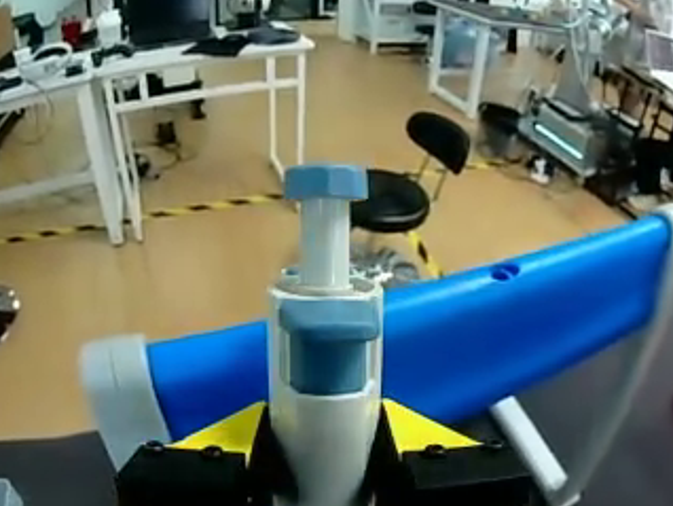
what's the real distance the pipette located at (324, 324) to the spot at (299, 43)
Answer in cm.
=> As the crow flies, the pipette located at (324, 324) to the spot at (299, 43) is 163 cm.
Distance from camera: which is greater, the spot at (212, 151) or the pipette located at (324, 324)?
=> In this photo, of the spot at (212, 151) and the pipette located at (324, 324), the more distant one is the spot at (212, 151).
What depth would a depth sensor at the camera report for the spot at (299, 43) (cm)?
=> In this image, the depth of the spot at (299, 43) is roughly 151 cm.
Check: the spot at (161, 17) nearer than 80 cm to camera? (yes/no)
=> No.
Depth to the spot at (219, 236), please. Answer in cm.
=> Measured from the camera, the spot at (219, 236) is 182 cm away.
From where the camera is, is the spot at (386, 208) the more distant one compared to the spot at (195, 219)? (yes/no)
=> No.
Does the spot at (178, 104) sit beyond the 600 cm mark from the camera? (yes/no)
=> No.
